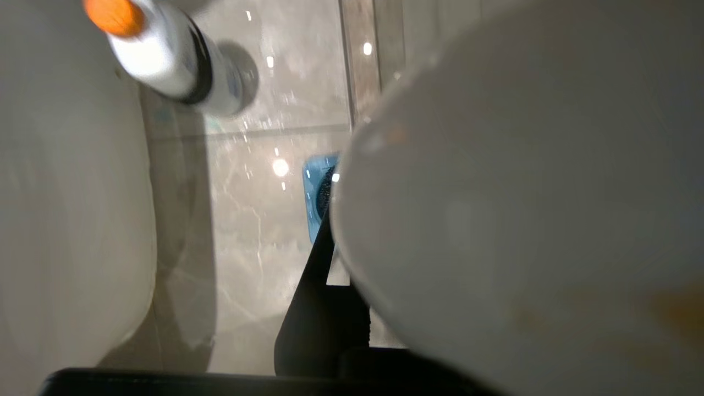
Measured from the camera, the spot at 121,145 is 47.9 cm away.
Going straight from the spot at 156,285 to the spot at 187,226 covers 10.9 cm.
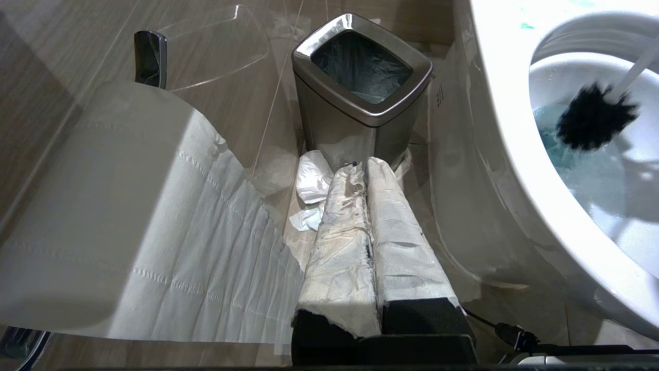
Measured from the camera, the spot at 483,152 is 44.0 cm away.
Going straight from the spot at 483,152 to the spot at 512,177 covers 8.7 cm.
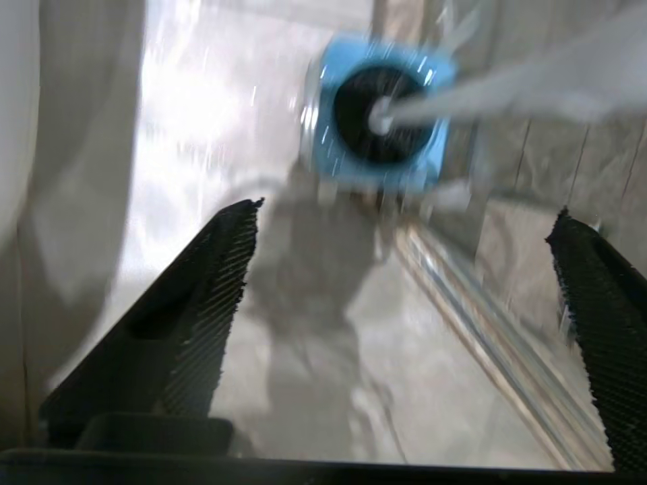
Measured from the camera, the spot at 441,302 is 52.3 cm away.
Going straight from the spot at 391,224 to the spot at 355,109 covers 19.8 cm.
